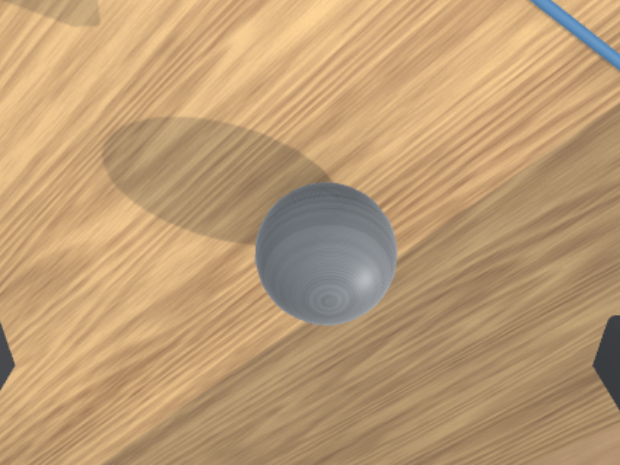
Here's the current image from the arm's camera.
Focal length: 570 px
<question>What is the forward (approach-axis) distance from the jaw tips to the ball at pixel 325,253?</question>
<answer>Estimated 39 mm.</answer>
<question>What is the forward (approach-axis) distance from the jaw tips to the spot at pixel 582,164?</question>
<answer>Estimated 76 mm.</answer>
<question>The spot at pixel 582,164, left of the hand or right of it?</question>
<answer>From what I can see, right.</answer>
